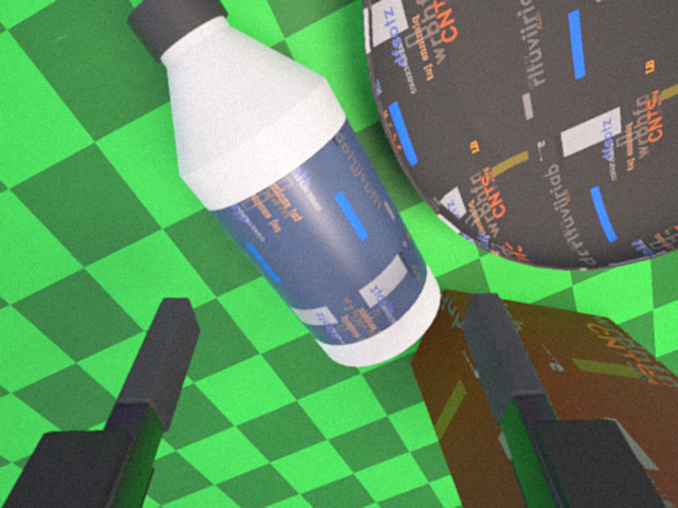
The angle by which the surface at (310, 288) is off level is 19°.
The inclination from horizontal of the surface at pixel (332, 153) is 43°.
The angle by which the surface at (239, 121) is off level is 33°.
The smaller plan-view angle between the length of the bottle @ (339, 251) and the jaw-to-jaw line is 60°.
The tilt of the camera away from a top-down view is 29°.
